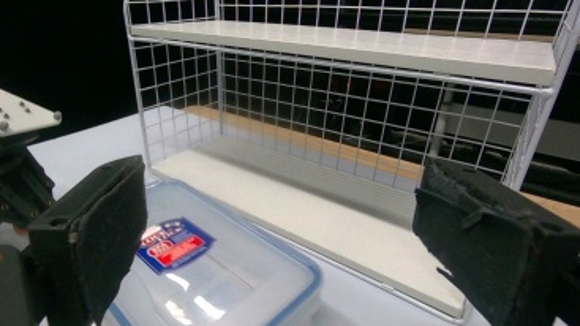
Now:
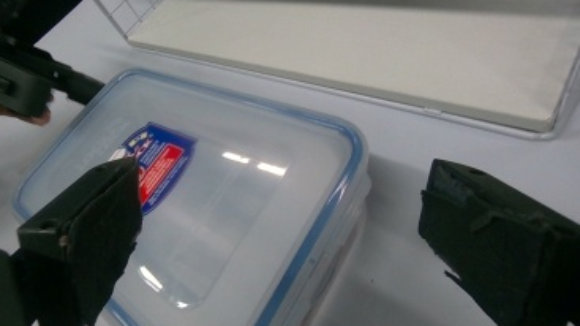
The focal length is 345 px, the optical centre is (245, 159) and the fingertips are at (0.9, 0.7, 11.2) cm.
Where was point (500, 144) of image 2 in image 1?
[431, 321]
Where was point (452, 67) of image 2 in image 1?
[401, 260]
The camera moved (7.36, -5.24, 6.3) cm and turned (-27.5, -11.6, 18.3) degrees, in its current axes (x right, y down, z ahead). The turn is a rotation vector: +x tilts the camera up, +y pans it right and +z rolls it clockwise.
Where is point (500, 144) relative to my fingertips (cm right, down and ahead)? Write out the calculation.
In image 1: (431, 321)
Lens distortion: small
With the camera's turn undone = (431, 321) rotated by (27.5, 11.6, -18.3) degrees = (537, 75)
Shift in y = 75 - 144 = -69 px
Pixels from centre = 75 - 159 = -84 px
Depth = (focal length * move down - pixels from centre * move ahead) / shift = (345 * (-5.24) - (-84) * 6.3) / (-69) = (-1807.8 - (-529.2)) / (-69) = -1278.6 / (-69) = 18.5 cm
Right of the camera ~ 13.8 cm
Down from the camera ~ -0.8 cm
From the fingertips = (right, down, depth) - fingertips = (13.8, -0.8, 18.5) - (0.9, 0.7, 11.2) = (12.9, -1.5, 7.3) cm
Is that point where the fingertips would close? no
